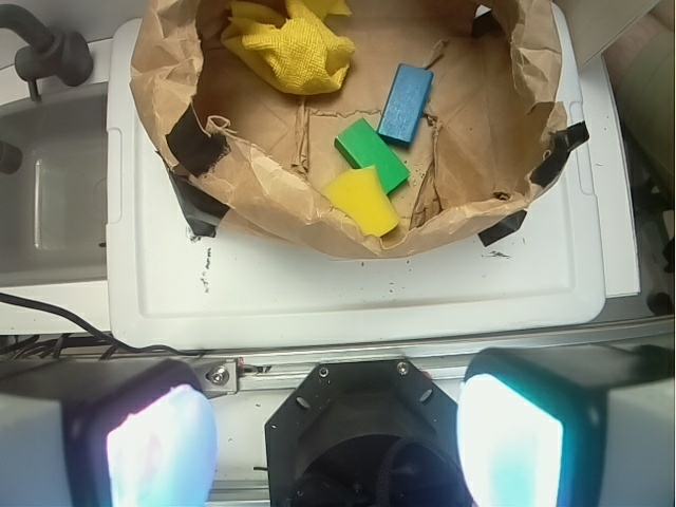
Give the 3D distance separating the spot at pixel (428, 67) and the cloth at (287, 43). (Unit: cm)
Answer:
12.4 centimetres
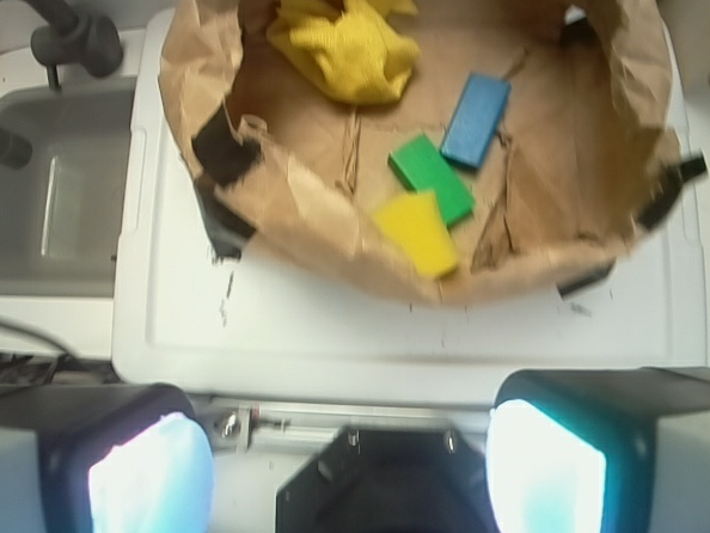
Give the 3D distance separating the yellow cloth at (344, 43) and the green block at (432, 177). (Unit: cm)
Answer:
10.1 centimetres
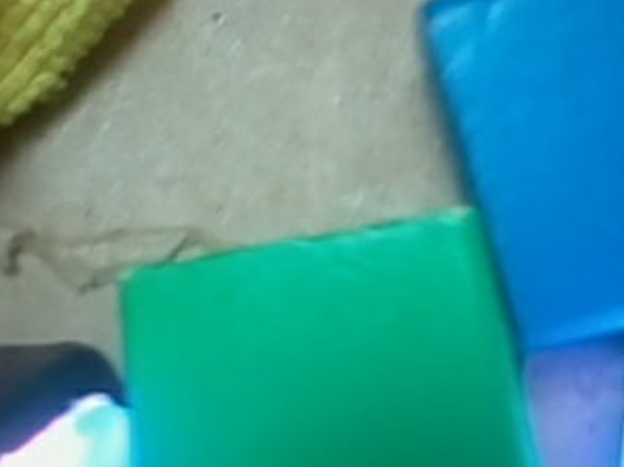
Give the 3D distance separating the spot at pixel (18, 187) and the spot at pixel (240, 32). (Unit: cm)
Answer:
2.8 centimetres
